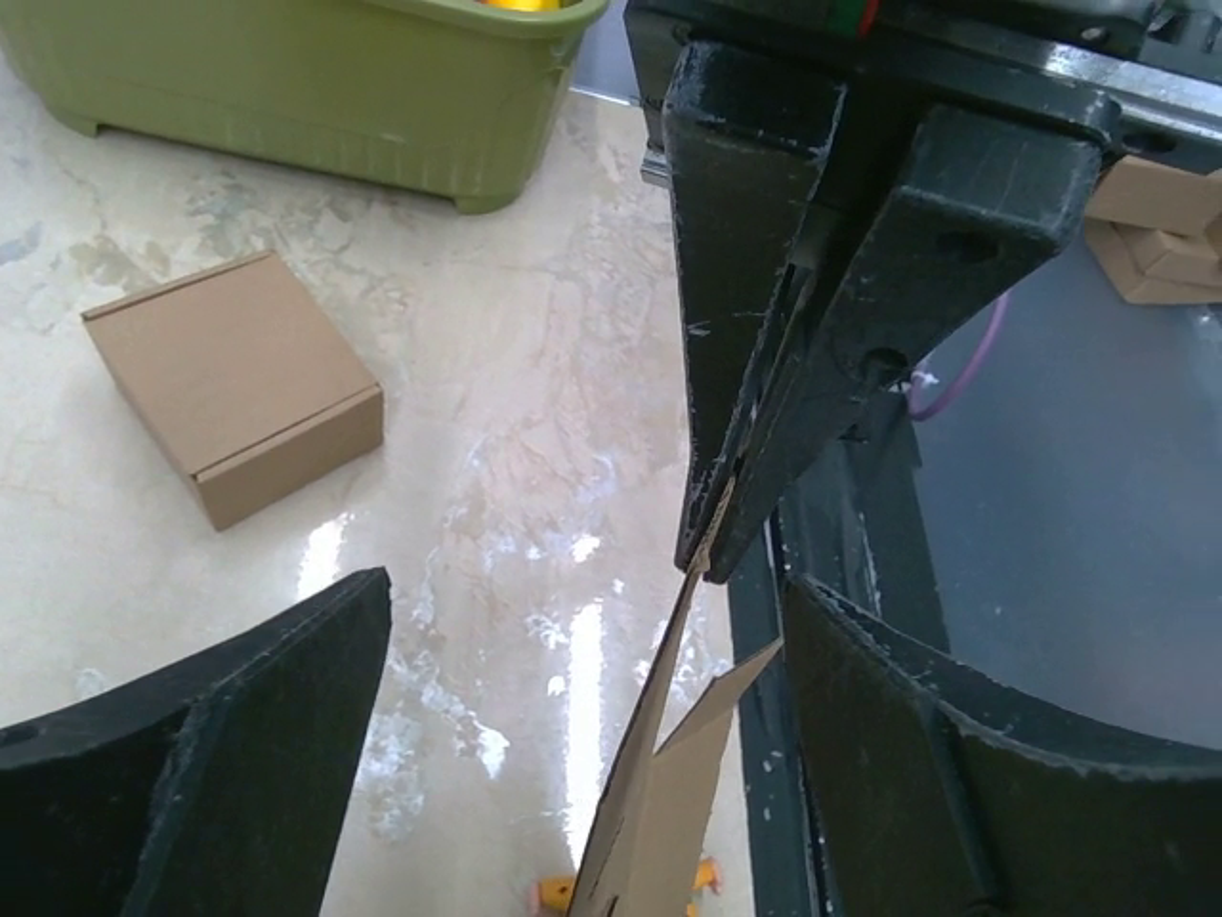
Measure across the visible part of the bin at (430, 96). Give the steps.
Actual size ≈ 32.1 cm
Edge pixels: (46, 106), (556, 106)
Size in pixels = 556 - 46 = 510 px
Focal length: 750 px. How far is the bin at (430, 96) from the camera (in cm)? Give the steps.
Depth = focal length * actual size / size in pixels = 750 * 32.1 / 510 = 47.2 cm
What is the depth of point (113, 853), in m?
0.064
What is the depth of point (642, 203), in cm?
61.6
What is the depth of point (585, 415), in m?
0.498
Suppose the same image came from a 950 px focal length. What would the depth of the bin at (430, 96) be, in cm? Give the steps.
Depth = focal length * actual size / size in pixels = 950 * 32.1 / 510 = 59.8 cm
